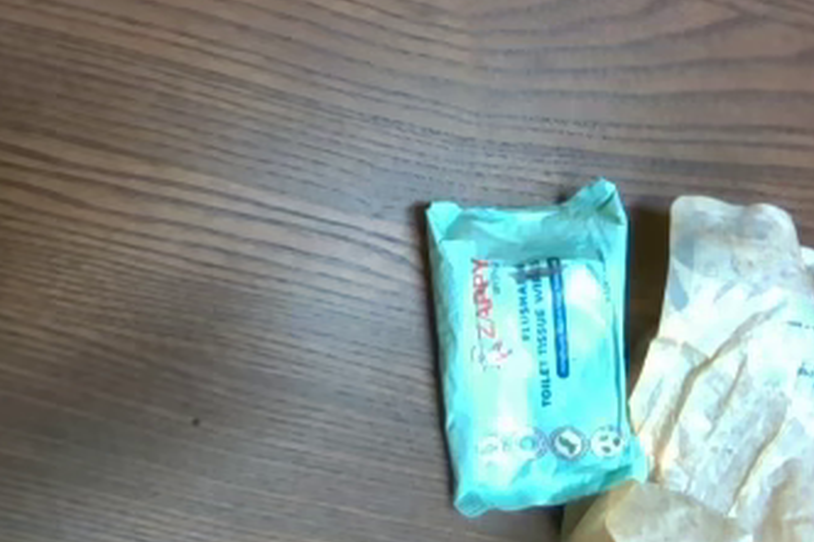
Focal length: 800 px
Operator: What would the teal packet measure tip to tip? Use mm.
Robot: 119mm
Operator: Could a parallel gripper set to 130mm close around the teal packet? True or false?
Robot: true
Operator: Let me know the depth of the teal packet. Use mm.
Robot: 306mm
